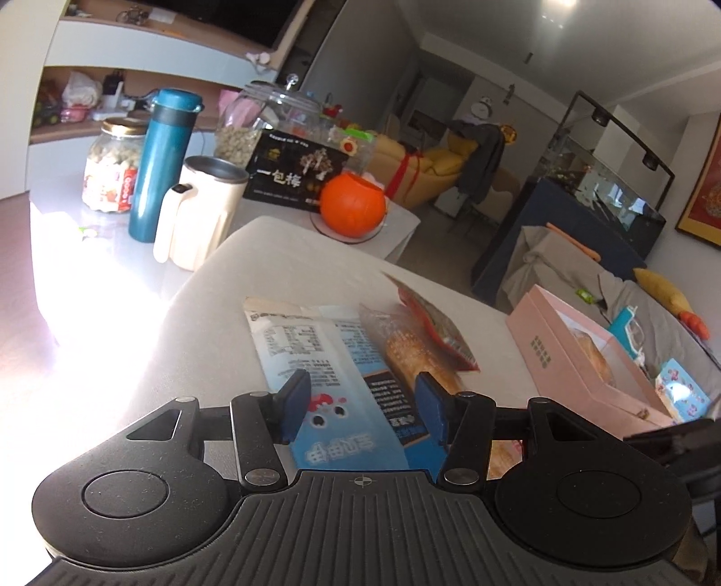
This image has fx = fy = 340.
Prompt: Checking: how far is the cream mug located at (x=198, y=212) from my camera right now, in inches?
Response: 14.6

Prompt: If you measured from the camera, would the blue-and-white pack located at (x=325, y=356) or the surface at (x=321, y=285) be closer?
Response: blue-and-white pack located at (x=325, y=356)

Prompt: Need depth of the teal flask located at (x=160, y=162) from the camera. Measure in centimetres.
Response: 35.9

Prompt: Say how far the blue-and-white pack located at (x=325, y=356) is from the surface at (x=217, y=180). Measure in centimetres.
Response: 28.2

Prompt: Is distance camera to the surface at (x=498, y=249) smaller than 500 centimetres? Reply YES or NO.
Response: YES

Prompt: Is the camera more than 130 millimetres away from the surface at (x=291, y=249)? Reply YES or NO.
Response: YES

